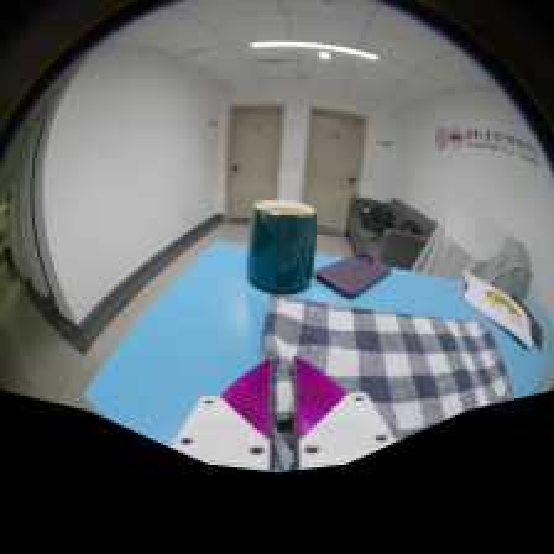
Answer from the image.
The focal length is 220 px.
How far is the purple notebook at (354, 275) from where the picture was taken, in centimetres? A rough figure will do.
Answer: 36 centimetres
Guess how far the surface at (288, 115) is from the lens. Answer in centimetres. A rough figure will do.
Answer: 275 centimetres
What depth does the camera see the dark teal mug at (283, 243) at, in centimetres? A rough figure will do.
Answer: 28 centimetres
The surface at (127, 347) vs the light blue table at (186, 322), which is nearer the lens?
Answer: The surface at (127, 347)
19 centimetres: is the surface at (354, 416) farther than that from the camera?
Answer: No
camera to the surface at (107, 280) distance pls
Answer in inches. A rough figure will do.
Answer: 58 inches
